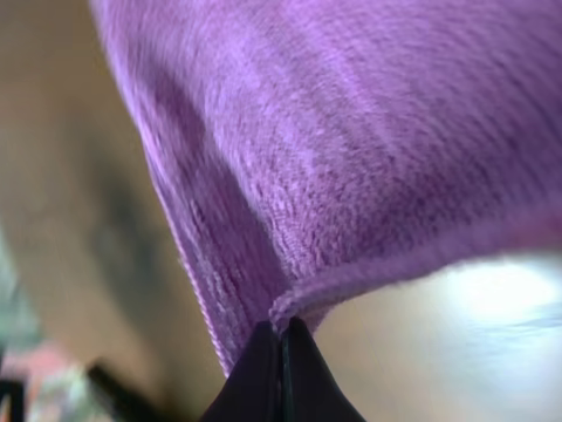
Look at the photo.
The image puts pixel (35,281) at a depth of 56 centimetres.
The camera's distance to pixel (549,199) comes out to 8 centimetres.
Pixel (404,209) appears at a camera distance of 10 centimetres.
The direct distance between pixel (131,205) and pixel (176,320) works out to 8 centimetres.
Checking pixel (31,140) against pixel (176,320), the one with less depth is pixel (176,320).
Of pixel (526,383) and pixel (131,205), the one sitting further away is pixel (131,205).
